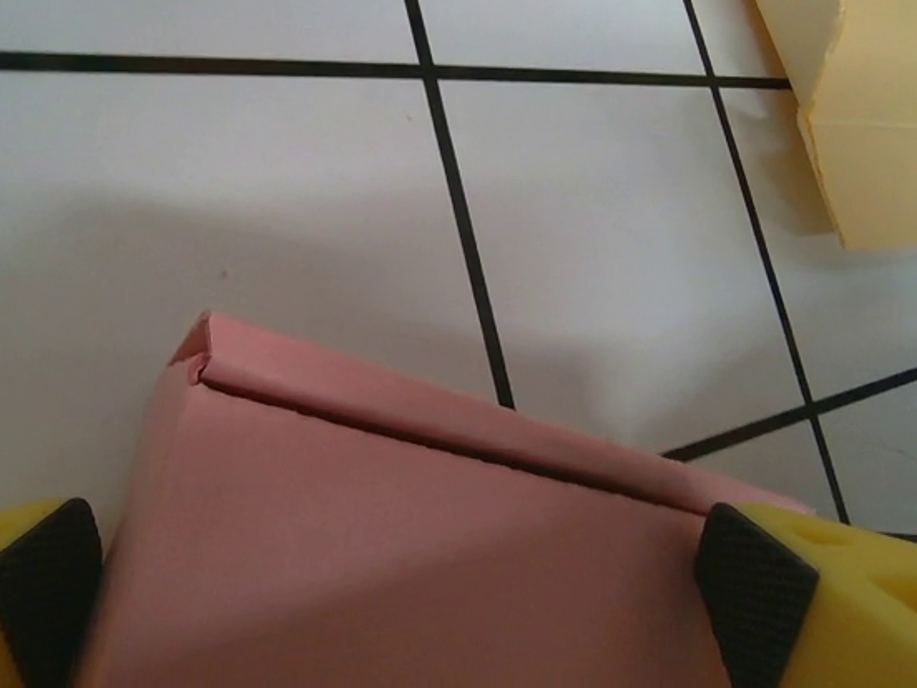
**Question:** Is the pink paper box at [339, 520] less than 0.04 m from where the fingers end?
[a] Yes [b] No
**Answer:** a

